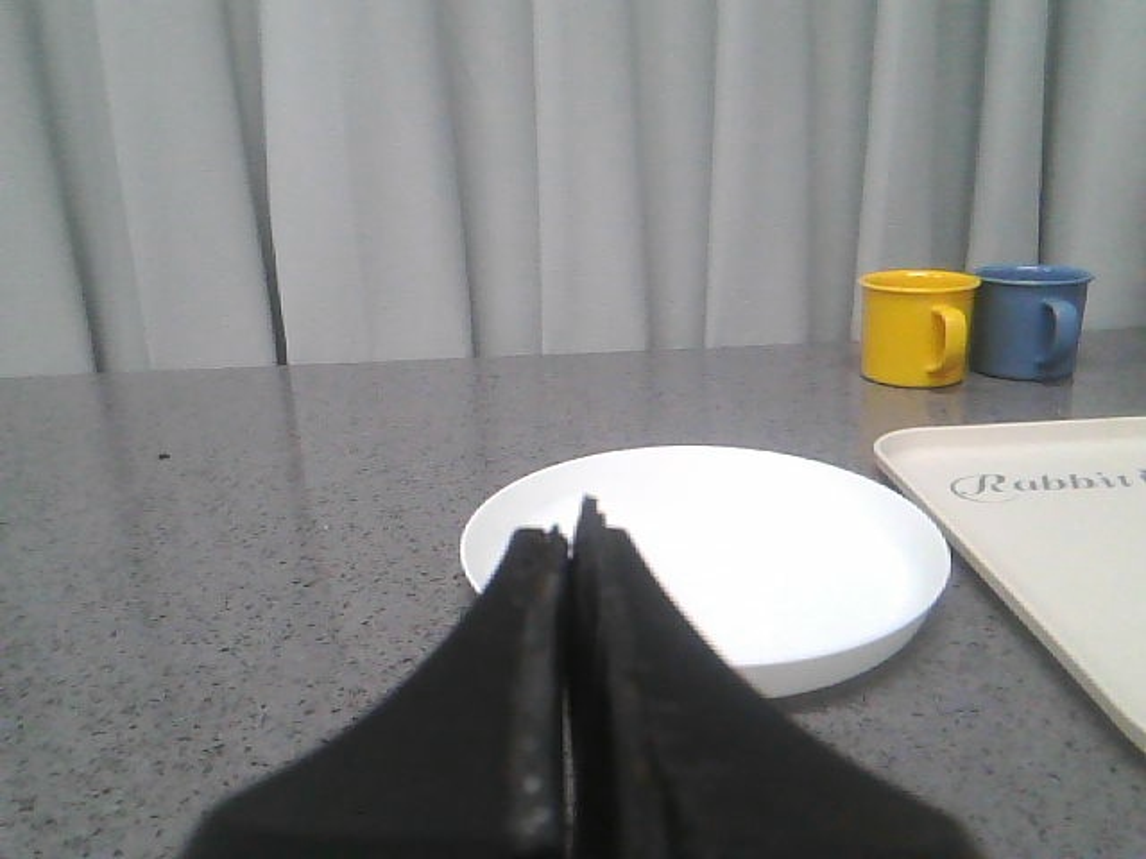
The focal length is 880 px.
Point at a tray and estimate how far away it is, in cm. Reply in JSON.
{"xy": [1041, 501], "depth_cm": 40.2}
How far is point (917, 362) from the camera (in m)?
0.58
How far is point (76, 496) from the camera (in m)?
0.47
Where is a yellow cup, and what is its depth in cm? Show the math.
Location: (917, 308)
Opposite edges: (862, 328), (967, 328)
Apparent span = 967 − 862 = 105 px
Actual span ≈ 7.2 cm
Depth = focal length × actual span / apparent span = 880 × 7.2 / 105 = 60.3 cm
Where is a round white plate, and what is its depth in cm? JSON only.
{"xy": [806, 571], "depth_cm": 35.4}
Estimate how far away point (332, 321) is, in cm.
71.0
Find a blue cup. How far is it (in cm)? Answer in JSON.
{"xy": [1028, 305], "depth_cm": 57.5}
